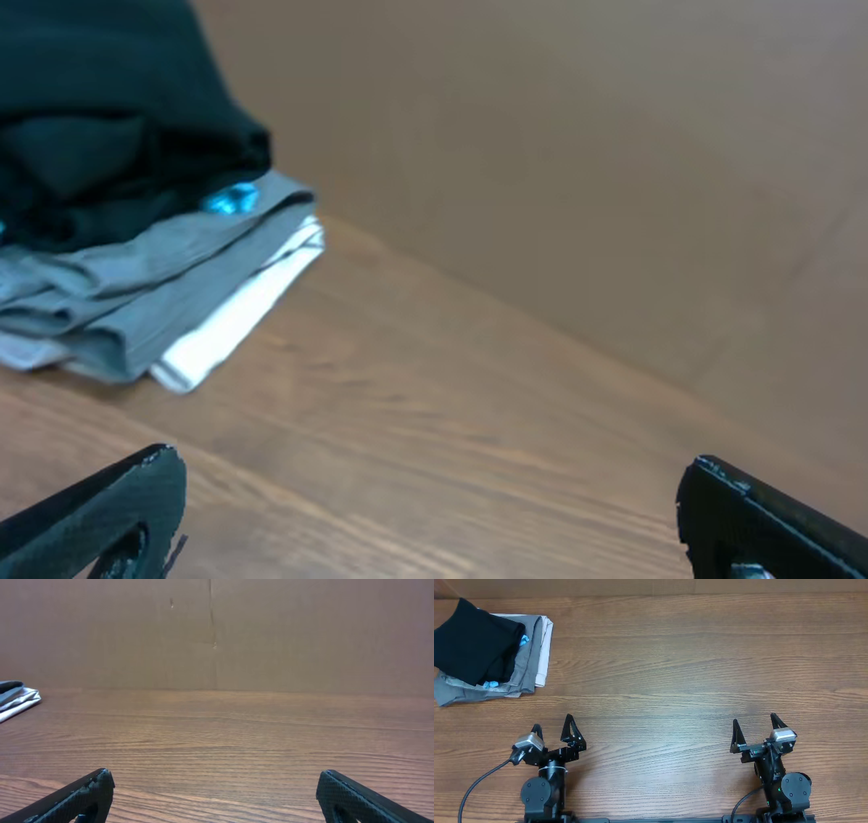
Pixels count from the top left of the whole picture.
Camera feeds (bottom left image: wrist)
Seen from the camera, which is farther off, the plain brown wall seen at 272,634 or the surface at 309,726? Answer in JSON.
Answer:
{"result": "plain brown wall seen at 272,634"}
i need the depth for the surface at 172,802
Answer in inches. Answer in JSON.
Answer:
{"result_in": 12.0}
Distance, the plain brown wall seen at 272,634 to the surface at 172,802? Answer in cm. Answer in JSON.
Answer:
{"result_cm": 44.4}
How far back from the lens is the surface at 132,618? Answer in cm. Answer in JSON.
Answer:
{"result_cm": 58.3}
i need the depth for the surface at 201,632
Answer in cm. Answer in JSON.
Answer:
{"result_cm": 57.6}
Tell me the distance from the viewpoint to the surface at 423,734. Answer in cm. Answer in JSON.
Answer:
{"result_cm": 41.4}
